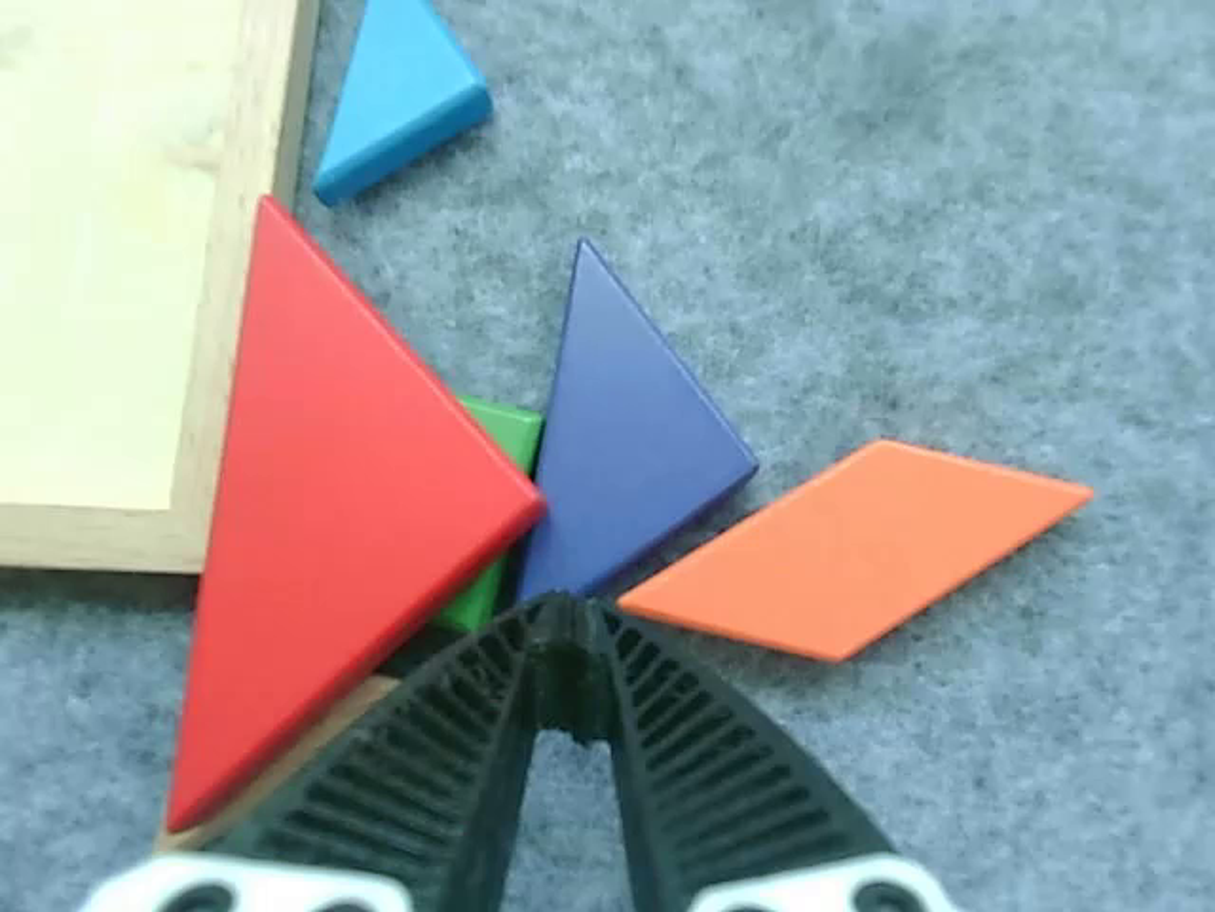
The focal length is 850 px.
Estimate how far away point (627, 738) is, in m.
0.096
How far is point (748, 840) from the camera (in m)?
0.082
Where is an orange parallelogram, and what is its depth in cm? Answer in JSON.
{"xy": [855, 550], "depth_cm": 13.5}
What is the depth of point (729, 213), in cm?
15.3
